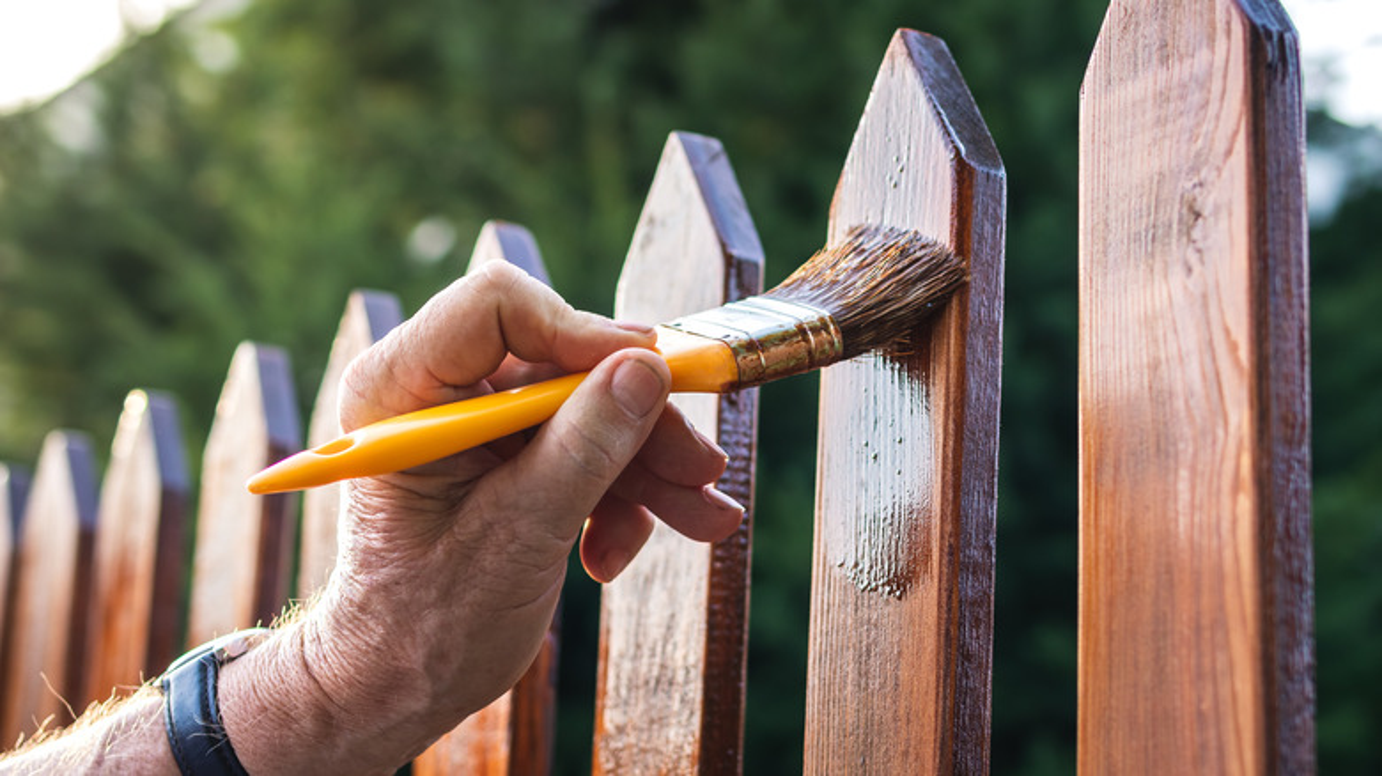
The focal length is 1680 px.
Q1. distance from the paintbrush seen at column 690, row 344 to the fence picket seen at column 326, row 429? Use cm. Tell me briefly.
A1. roughly 42.9 centimeters

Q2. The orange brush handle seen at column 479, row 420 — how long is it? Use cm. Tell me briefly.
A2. 14.7 centimeters, roughly.

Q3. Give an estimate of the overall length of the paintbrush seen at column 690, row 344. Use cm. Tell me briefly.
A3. Maybe 22.9 centimeters.

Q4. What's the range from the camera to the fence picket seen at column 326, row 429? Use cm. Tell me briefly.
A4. Looks like 89.5 centimeters.

